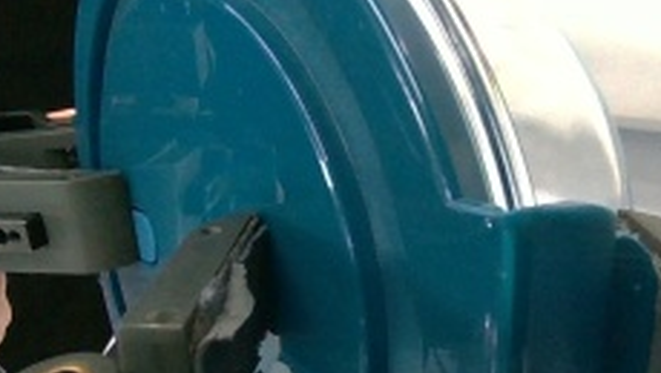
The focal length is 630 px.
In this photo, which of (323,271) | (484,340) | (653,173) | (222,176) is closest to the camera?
(484,340)

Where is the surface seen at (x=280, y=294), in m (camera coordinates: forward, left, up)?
(0.095, 0.007, -0.016)

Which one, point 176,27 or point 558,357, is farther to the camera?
point 176,27

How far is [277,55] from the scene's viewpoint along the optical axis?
0.294 ft

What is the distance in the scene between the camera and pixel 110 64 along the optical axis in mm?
151

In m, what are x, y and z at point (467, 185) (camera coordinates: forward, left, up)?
(0.067, -0.015, 0.000)

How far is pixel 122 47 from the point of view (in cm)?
14.2

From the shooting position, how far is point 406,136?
0.070m

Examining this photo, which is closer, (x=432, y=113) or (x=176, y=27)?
(x=432, y=113)

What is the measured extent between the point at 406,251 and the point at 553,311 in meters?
0.018

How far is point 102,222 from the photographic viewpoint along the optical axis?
15.3 centimetres

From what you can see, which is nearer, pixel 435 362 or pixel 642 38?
pixel 435 362

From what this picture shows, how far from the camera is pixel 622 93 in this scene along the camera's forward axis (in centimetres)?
29.3

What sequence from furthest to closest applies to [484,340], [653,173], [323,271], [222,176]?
[653,173] > [222,176] > [323,271] > [484,340]

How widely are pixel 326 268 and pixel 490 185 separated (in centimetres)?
2.7

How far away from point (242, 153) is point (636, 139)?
9.67 inches

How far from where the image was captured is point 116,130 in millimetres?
156

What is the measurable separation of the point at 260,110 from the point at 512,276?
0.048 meters

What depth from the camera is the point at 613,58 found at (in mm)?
306

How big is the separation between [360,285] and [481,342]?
1.9cm

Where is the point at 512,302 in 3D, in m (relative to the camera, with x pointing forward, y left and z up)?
(0.061, -0.018, -0.012)

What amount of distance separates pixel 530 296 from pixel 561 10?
12.81 inches

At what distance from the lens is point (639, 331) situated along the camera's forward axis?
0.255ft
